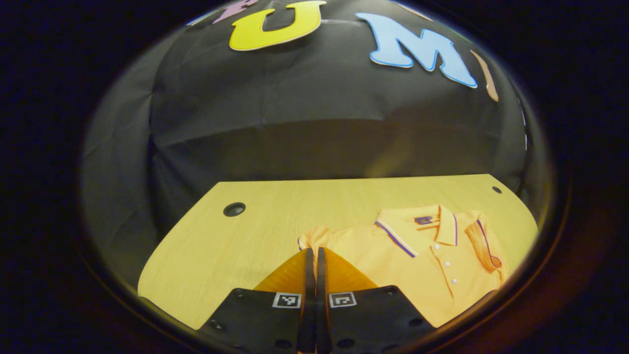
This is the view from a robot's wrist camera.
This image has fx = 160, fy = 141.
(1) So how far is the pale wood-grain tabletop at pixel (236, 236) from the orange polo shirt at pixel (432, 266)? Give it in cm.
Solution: 33.3 cm
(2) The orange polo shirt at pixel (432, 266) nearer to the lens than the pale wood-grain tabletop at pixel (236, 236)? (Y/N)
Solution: Y
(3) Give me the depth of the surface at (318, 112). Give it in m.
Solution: 0.327 m
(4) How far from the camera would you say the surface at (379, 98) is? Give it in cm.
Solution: 29.4 cm
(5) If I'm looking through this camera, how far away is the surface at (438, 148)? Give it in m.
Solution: 0.346 m
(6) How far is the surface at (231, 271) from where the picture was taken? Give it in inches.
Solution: 6.9 in
